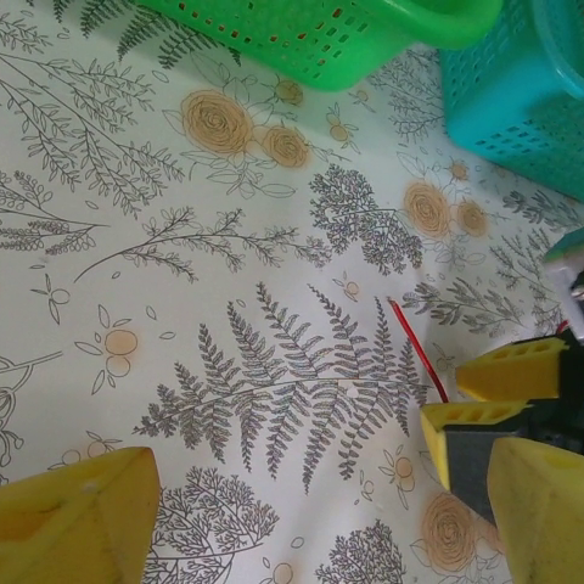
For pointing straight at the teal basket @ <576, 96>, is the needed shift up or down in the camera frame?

Up

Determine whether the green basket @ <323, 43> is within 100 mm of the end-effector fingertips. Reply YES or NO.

NO

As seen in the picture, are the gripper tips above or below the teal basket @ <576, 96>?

Below

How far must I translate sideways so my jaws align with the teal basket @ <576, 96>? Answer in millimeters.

Right by 137 mm

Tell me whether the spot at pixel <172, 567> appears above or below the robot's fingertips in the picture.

Below

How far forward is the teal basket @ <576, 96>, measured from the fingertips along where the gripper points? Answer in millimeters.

203 mm

